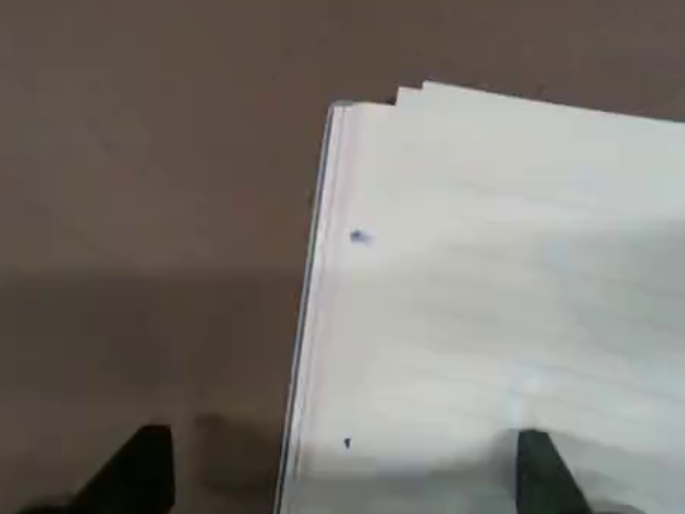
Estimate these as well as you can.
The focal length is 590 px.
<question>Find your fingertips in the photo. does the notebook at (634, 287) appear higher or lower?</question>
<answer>higher</answer>
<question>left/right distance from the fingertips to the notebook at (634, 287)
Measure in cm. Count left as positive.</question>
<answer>-7.0</answer>
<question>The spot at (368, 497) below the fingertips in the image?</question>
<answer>yes</answer>
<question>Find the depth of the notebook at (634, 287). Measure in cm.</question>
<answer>14.1</answer>
